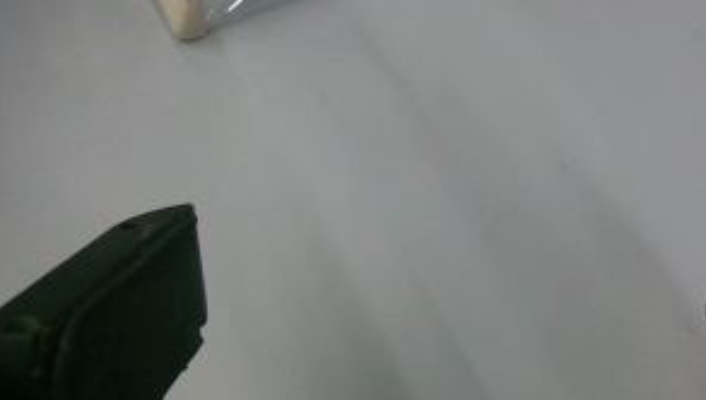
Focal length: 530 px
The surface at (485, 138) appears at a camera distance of 18.8 cm.
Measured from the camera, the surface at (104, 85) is 20.5 cm away.
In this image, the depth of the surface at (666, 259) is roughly 16.4 cm.
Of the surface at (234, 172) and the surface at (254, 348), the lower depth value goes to the surface at (254, 348).
